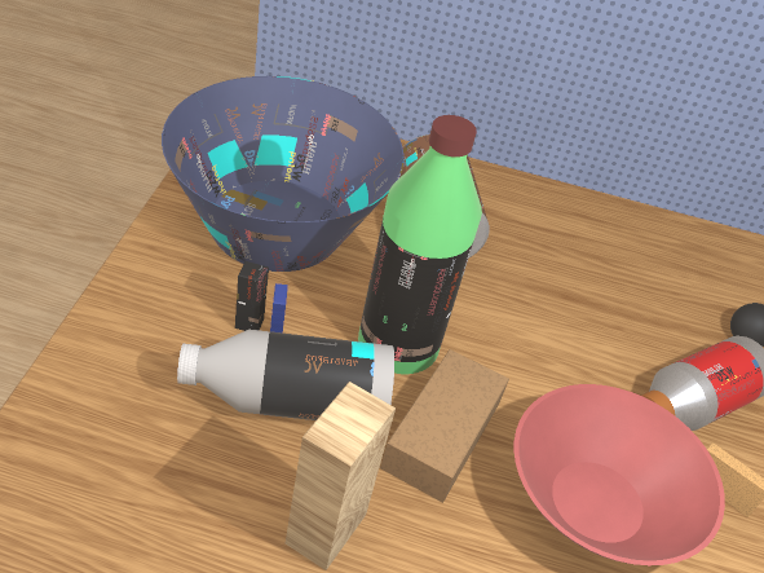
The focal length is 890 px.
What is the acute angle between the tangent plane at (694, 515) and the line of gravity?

39°

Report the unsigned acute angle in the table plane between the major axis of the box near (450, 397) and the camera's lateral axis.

62°

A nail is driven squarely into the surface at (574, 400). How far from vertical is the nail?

55°

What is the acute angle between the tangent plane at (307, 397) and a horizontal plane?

68°

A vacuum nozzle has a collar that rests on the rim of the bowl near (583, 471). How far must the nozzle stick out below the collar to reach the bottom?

0.04 m

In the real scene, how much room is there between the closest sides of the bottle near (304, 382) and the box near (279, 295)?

0.02 m

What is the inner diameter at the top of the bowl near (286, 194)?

0.21 m

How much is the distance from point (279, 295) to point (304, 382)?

0.09 m

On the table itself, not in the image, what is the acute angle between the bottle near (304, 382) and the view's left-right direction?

0°

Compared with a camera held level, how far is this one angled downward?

44°

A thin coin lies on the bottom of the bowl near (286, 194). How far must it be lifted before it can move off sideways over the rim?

0.09 m

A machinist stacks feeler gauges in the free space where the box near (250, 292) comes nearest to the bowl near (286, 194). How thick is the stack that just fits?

0.03 m

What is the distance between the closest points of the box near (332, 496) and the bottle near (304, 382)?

0.05 m

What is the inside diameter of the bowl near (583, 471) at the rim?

0.14 m

